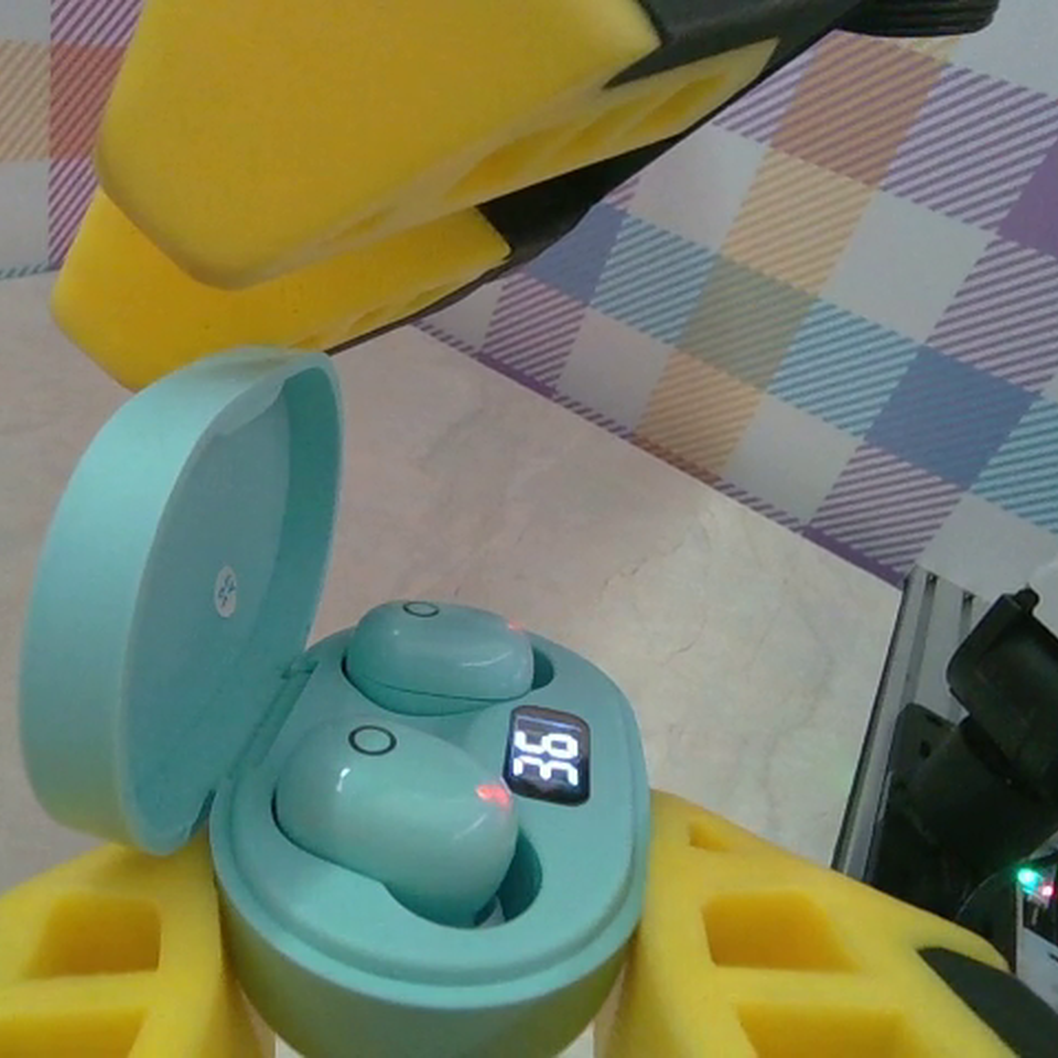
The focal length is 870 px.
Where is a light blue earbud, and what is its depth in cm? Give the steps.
Location: (386, 803)
Edges: (296, 750), (507, 870)
Span in the image = sqrt((507 - 296)^2 + (870 - 750)^2) = 243 px
Actual span: about 1.9 cm
Depth = focal length * actual span / span in the image = 870 * 1.9 / 243 = 6.8 cm
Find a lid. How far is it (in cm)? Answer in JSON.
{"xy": [181, 571], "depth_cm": 7.2}
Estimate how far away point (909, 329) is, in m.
0.667
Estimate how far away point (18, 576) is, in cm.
43.7
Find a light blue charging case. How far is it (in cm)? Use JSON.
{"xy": [177, 684], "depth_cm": 7.3}
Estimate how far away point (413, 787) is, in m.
0.068
